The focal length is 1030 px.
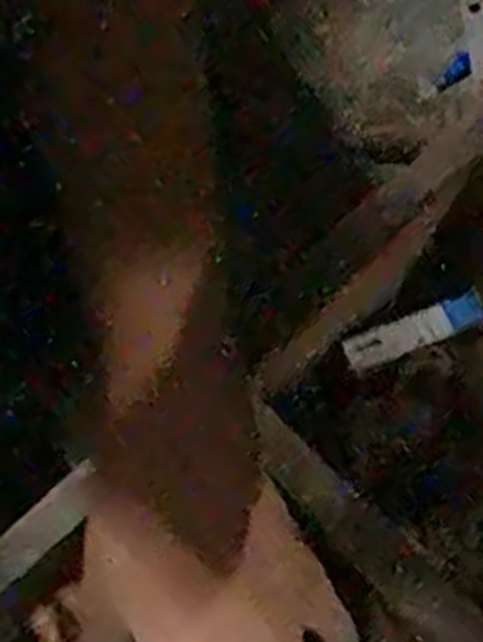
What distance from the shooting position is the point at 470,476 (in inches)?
18.67

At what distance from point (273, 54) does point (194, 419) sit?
199 millimetres

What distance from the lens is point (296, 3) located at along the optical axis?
570mm

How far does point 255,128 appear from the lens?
1.751 feet

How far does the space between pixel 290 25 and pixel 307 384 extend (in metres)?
0.199

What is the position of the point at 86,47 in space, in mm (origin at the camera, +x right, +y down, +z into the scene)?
(-72, -129, 527)

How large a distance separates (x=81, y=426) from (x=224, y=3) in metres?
0.232

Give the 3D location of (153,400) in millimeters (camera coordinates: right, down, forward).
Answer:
(-41, 39, 496)

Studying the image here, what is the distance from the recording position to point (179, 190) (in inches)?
19.98

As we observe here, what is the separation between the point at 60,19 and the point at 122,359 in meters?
0.165

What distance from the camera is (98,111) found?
51.6 cm

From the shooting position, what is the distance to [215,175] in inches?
20.35

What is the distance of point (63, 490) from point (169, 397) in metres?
0.065

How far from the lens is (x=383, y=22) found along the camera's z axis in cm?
57.1

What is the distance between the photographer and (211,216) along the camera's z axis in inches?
19.89

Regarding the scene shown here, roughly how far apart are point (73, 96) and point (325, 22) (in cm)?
14.4

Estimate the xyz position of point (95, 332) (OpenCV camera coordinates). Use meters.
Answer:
(-0.068, 0.007, 0.500)

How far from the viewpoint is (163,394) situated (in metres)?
0.496
